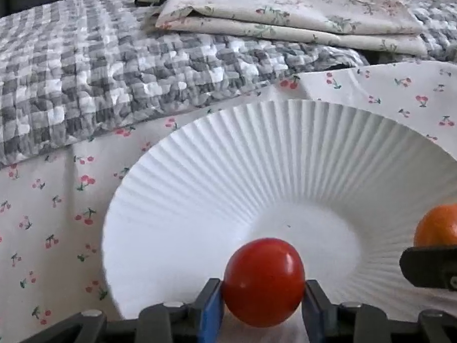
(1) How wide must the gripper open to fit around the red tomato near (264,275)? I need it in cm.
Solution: 3.2
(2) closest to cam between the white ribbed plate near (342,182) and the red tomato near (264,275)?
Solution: red tomato
